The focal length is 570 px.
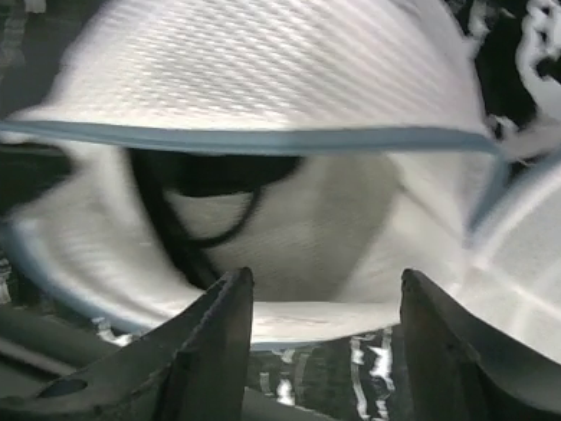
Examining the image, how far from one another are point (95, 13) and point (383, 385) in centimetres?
23.4

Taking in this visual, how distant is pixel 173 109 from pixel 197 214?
0.075 m

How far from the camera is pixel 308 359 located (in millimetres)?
281

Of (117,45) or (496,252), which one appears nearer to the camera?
(117,45)

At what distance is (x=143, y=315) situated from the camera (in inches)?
8.86

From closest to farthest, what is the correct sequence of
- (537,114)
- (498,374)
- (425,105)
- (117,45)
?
1. (498,374)
2. (425,105)
3. (117,45)
4. (537,114)

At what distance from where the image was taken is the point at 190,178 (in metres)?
0.238

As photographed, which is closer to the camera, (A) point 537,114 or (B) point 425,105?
(B) point 425,105

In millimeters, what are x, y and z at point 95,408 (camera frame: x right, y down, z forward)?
(-20, 21, 62)

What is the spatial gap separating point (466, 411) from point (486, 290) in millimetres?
158

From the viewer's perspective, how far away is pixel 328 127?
6.21 inches

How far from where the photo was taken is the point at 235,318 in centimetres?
12.5

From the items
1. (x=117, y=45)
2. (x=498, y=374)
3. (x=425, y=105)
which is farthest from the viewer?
(x=117, y=45)

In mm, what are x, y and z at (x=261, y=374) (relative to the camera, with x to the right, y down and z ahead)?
(-10, 85, 294)

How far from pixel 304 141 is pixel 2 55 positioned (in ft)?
0.788

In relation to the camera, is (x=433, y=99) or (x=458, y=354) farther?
(x=433, y=99)

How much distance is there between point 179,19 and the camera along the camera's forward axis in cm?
18.0

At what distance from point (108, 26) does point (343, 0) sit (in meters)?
0.081

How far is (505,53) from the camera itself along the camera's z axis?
0.217 meters

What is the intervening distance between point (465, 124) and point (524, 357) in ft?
0.323

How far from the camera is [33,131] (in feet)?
0.651

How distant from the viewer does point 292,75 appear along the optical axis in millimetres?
163

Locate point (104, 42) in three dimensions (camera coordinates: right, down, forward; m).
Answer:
(-0.058, -0.056, 0.191)
